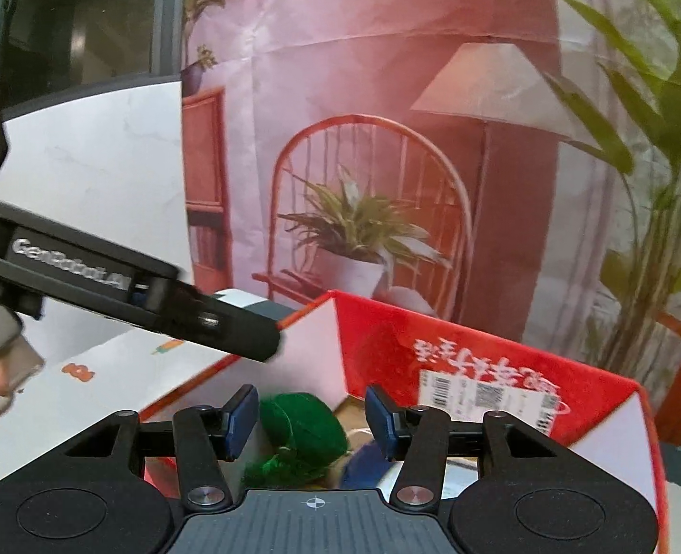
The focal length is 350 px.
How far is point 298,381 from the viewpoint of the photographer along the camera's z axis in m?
0.30

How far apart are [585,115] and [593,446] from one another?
39.6cm

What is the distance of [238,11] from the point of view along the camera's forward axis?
60.0cm

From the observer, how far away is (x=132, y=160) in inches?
36.74

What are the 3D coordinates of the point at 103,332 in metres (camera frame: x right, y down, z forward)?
(-0.824, 0.181, 1.030)

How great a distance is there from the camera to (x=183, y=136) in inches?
32.10

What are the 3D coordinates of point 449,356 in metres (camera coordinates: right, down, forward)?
(0.095, 0.067, 0.292)

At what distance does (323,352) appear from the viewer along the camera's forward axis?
32.7cm

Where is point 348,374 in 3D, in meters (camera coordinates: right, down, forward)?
(0.009, 0.100, 0.358)

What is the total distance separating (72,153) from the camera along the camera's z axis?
0.84 meters

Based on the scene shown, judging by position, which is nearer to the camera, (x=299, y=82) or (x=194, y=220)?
(x=299, y=82)

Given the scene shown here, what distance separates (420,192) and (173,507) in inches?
21.21

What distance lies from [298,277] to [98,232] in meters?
0.75

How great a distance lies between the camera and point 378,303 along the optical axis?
32.0cm

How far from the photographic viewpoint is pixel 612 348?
410 millimetres

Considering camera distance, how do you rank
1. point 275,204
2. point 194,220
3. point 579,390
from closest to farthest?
point 579,390 < point 275,204 < point 194,220

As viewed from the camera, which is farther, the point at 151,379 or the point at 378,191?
the point at 378,191

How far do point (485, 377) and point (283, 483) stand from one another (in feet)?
0.61

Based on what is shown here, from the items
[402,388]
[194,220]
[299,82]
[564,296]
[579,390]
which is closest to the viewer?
[579,390]

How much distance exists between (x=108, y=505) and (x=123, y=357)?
46.6cm

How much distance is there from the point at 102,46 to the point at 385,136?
114.7 centimetres

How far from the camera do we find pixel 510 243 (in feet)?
1.57
